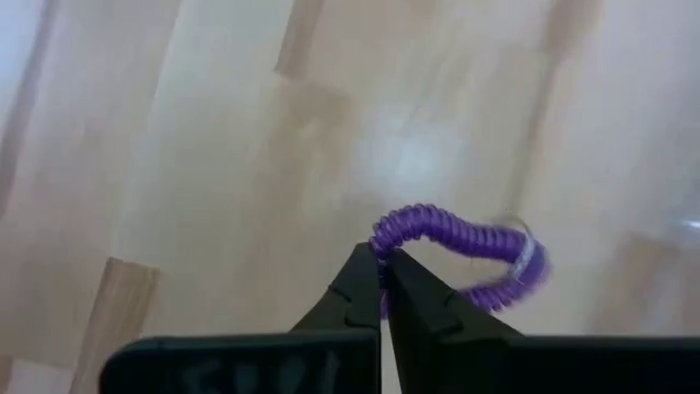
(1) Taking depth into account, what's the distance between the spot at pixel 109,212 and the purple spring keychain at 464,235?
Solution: about 14.1 cm
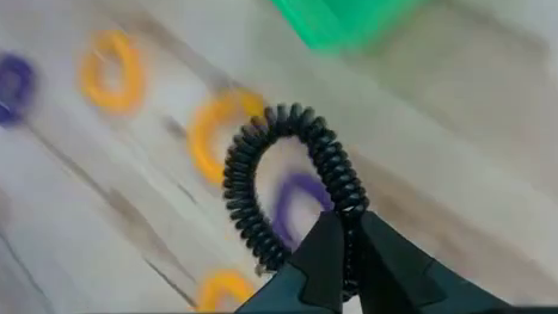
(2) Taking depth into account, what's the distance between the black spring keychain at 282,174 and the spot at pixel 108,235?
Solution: about 13.7 cm
